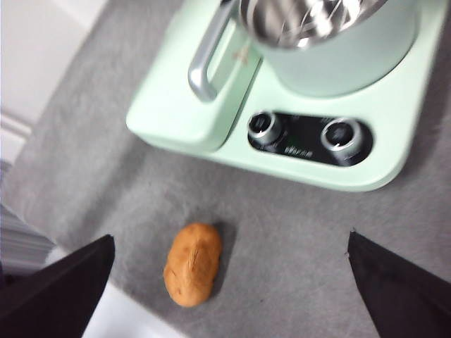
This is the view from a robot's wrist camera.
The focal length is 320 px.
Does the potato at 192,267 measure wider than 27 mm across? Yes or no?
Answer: Yes.
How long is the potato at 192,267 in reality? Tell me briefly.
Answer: around 91 mm
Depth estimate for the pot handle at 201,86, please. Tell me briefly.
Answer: 352 mm, roughly.
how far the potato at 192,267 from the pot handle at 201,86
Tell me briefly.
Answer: Roughly 199 mm in a straight line.
